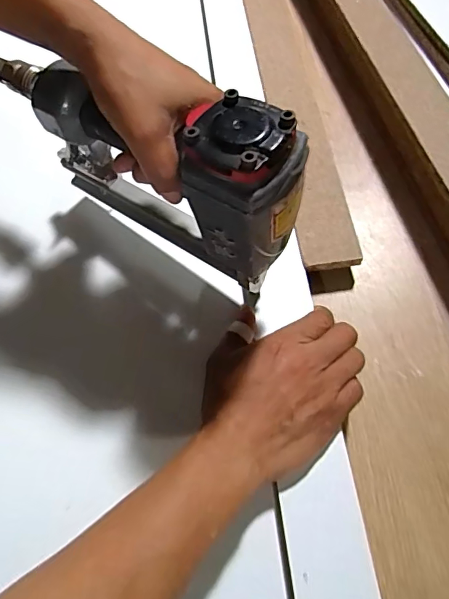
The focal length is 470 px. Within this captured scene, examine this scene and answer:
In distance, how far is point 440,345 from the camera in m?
0.383

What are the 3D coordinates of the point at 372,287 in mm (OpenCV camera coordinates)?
(129, -12, 407)

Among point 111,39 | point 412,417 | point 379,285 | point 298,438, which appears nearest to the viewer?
point 111,39

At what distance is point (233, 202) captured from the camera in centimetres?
23.9

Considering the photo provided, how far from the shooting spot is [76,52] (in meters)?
0.250

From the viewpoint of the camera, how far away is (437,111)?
0.411 meters

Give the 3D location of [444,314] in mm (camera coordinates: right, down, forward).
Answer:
(183, 11, 392)

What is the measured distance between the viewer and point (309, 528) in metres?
0.324

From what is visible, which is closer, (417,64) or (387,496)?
(387,496)

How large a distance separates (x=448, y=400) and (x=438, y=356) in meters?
0.033

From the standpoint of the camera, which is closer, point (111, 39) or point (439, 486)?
point (111, 39)

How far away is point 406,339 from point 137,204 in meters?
0.245

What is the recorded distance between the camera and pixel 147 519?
25.8 centimetres

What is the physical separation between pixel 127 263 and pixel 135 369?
0.096m

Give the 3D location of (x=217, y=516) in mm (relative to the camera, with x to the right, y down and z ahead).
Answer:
(-3, 117, 280)

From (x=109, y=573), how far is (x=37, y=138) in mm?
518

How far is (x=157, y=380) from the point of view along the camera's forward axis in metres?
0.381

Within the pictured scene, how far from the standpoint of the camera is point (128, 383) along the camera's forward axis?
15.05 inches

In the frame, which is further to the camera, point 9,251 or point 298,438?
point 9,251

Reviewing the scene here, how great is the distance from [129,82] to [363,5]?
395 mm

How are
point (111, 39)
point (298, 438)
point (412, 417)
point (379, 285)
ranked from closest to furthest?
point (111, 39) < point (298, 438) < point (412, 417) < point (379, 285)

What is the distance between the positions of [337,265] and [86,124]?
0.753 feet

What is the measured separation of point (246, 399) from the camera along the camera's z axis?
324 millimetres
